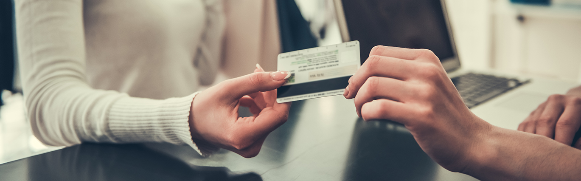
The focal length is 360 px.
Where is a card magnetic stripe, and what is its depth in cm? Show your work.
Position in the image: (313, 86)
Opposite edges: (276, 92), (348, 81)
Size in the image = √((348 − 276)² + (92 − 81)²) = 73 px
True size ≈ 7.6 cm
Distance from the camera = focal length × true size / size in the image = 360 × 7.6 / 73 = 37.5 cm
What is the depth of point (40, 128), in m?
0.483
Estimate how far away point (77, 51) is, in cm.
49.4
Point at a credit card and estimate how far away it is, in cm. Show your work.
Position in the image: (318, 71)
Opposite edges: (276, 89), (358, 55)
Size in the image = √((358 − 276)² + (89 − 55)²) = 89 px
True size ≈ 9.4 cm
Distance from the camera = focal length × true size / size in the image = 360 × 9.4 / 89 = 38.0 cm
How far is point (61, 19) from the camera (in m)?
0.481
